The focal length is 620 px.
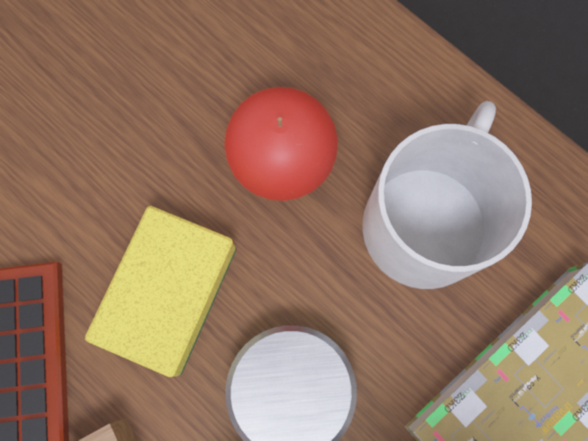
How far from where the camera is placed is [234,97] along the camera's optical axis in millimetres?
476

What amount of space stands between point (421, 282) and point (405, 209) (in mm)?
62

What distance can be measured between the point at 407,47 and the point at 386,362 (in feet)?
0.799

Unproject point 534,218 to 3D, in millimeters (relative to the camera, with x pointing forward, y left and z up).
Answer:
(455, -178, 1)

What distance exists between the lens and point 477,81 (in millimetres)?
479

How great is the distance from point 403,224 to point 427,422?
139mm

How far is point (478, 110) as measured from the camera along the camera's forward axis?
415 millimetres

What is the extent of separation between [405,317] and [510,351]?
2.92 inches

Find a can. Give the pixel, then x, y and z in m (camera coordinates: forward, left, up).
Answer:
(291, 387), at (0.394, 0.002, -0.107)

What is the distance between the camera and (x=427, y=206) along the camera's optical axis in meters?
0.453

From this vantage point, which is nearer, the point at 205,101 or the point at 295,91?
the point at 295,91

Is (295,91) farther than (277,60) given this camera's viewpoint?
No

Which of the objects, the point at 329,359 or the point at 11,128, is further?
the point at 11,128

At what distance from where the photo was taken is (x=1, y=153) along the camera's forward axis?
46.6 centimetres

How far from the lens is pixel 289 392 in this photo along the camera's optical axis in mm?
394

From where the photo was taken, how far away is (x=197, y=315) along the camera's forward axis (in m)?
0.407

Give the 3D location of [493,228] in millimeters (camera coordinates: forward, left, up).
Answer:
(425, -138, -6)

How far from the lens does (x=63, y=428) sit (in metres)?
0.411
